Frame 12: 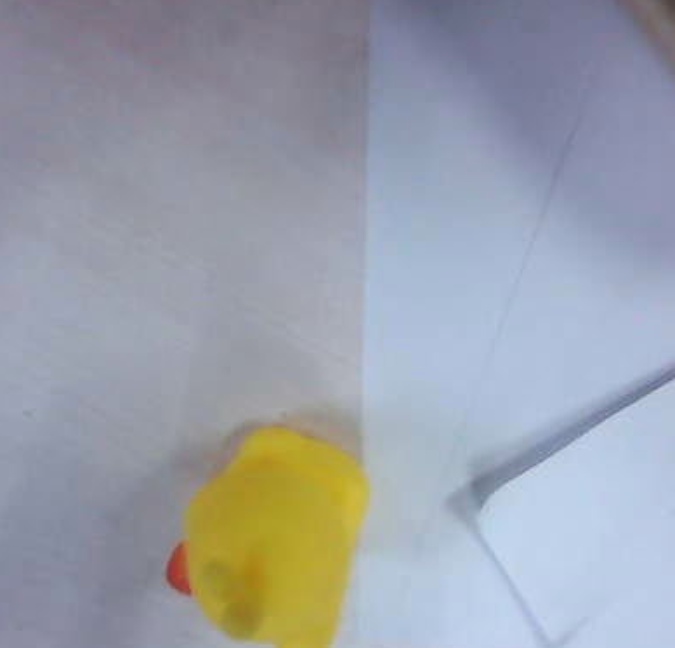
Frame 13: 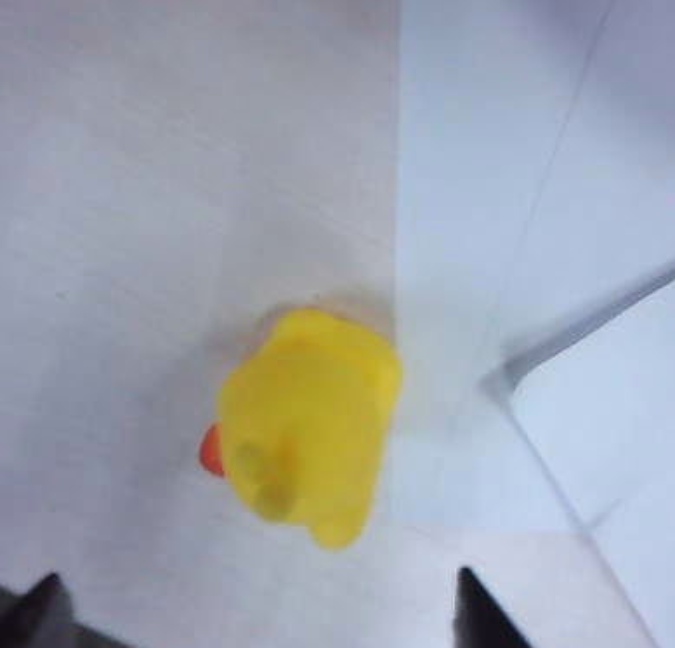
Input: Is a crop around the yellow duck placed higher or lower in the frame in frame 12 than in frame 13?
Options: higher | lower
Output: lower
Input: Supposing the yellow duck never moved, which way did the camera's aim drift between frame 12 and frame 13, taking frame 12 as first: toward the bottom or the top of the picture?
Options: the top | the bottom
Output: the bottom
